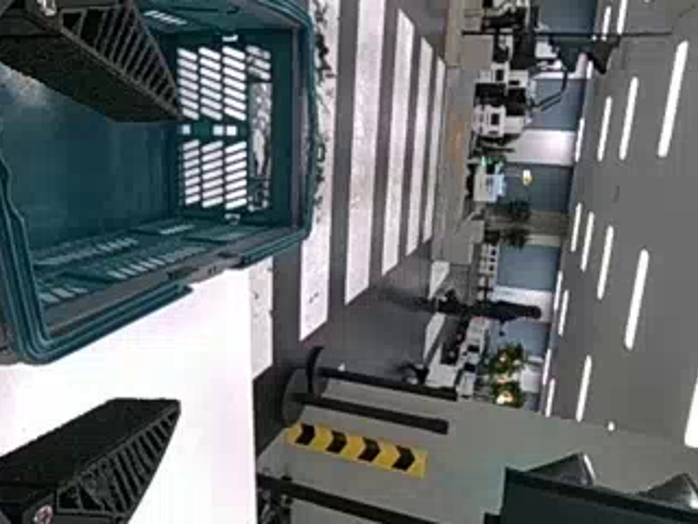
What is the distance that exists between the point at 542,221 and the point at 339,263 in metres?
11.382

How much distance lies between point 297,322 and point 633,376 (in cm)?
485.1

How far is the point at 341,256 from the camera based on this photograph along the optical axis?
3.227 metres

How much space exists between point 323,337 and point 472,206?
7.192m

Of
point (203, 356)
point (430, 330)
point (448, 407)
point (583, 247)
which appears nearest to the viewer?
point (203, 356)

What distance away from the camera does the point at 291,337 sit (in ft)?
8.634

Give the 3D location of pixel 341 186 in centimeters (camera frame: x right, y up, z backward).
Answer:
(-4.8, 48.8, -306.7)

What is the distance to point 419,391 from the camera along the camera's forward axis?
9.328 feet

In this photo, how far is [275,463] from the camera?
8.657 ft

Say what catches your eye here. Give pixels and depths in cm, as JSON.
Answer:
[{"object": "crate", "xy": [308, 143], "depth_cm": 45.8}]

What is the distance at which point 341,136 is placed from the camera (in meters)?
2.960

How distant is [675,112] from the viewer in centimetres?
524.9

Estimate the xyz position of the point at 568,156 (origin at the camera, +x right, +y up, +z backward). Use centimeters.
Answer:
(602.7, 291.6, -1280.7)

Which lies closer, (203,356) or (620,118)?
(203,356)

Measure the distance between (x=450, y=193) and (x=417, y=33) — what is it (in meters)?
2.910

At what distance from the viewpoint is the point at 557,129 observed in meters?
12.793

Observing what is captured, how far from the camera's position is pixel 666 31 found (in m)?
5.752

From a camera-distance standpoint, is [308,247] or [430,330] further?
[430,330]
